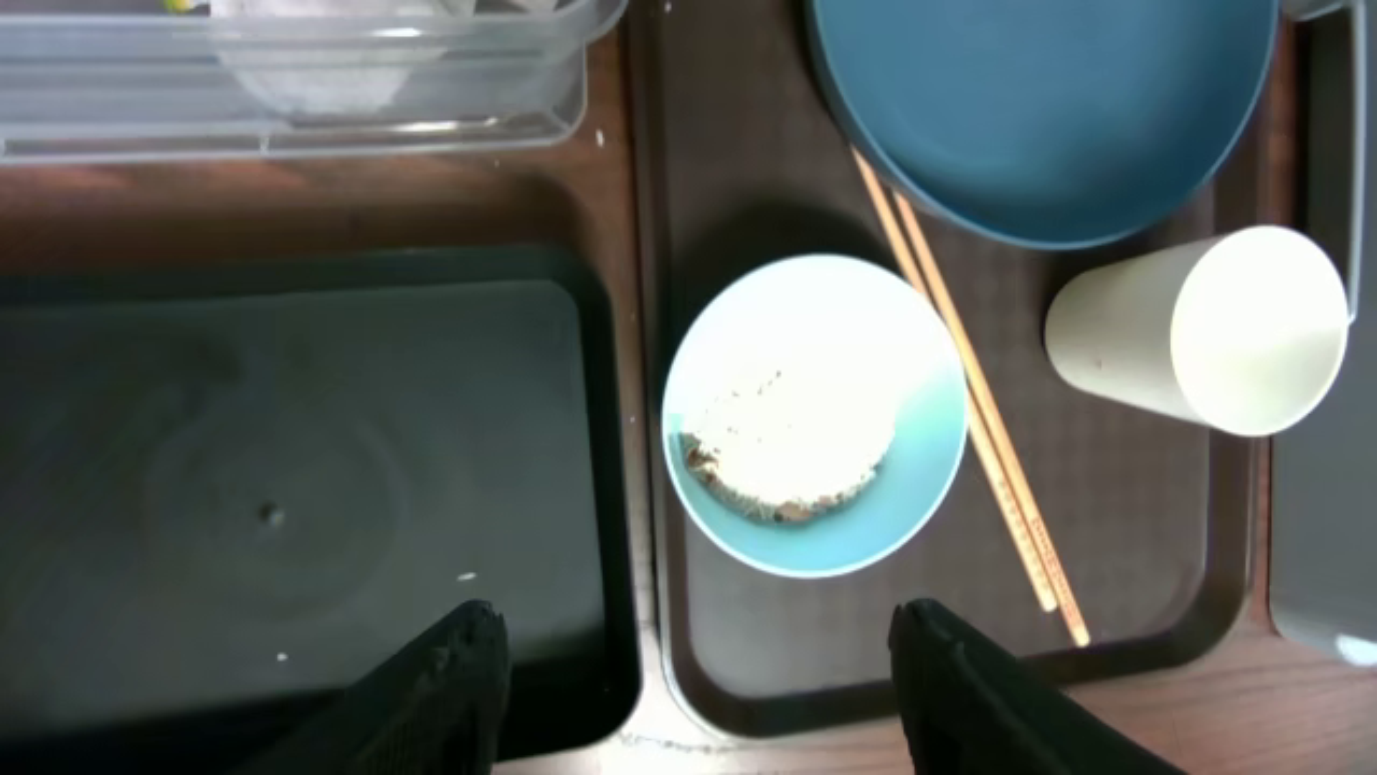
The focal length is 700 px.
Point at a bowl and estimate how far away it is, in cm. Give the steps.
Pixel: (820, 304)
Endpoints: (813, 255), (813, 575)
Span in pixels = 575 - 255 = 320 px
Physical span: about 12.0 cm
Distance from the camera = focal length * physical span / span in pixels = 700 * 12.0 / 320 = 26.2 cm
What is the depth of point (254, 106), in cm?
25.2
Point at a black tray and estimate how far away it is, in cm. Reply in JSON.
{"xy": [313, 433], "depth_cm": 26.8}
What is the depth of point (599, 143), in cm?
28.1
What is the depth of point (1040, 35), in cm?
31.4
